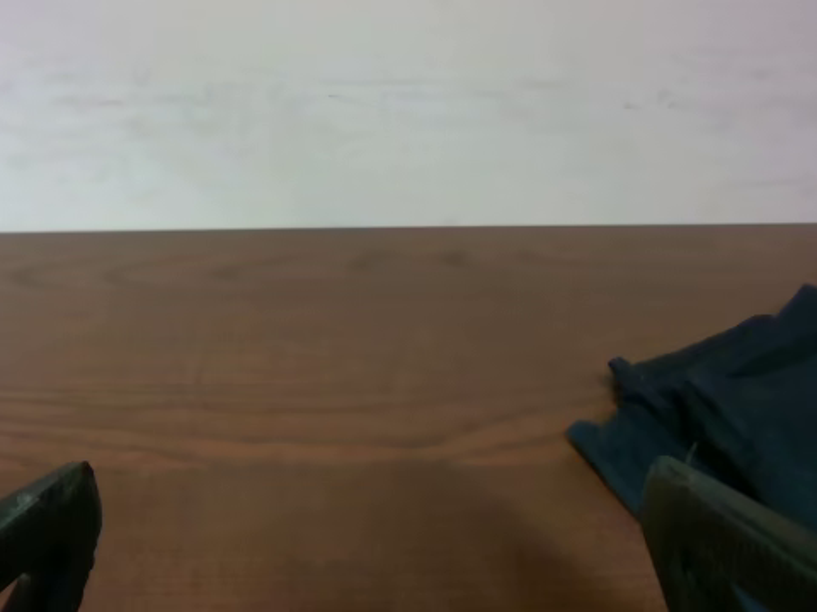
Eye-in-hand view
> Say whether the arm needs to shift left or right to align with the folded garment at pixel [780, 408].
Right
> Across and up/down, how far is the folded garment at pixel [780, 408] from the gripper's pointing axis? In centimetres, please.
Right: 24.6 cm, then down: 12.2 cm
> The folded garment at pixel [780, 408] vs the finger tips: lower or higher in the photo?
Higher
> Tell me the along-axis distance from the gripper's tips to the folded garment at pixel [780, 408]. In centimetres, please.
20.2 cm
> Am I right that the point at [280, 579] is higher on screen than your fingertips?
No
